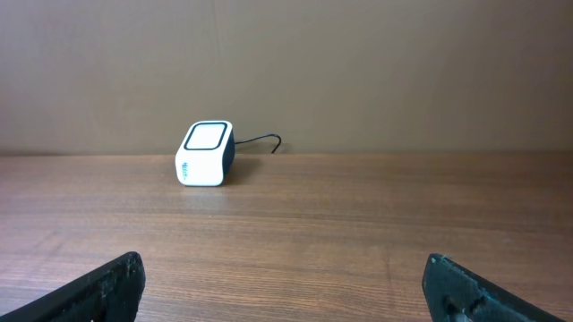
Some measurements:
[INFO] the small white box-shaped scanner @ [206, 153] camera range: 0.515 metres
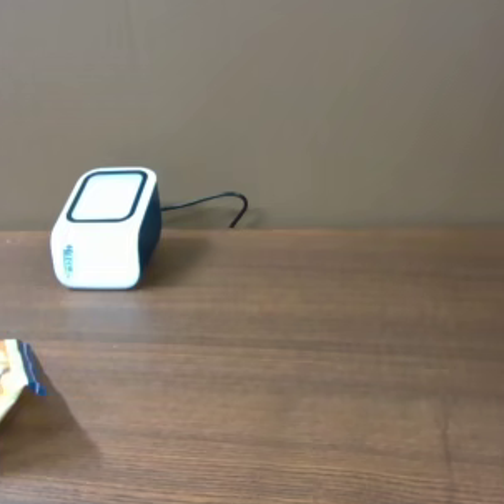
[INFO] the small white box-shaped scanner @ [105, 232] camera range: 0.511 metres
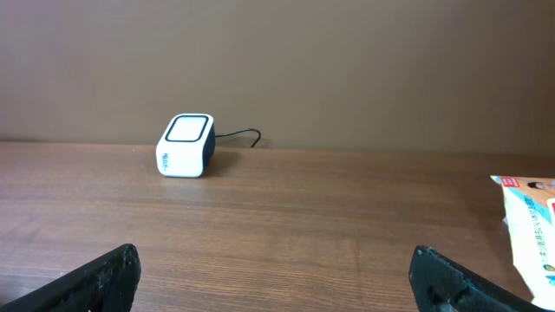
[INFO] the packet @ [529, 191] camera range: 0.361 metres
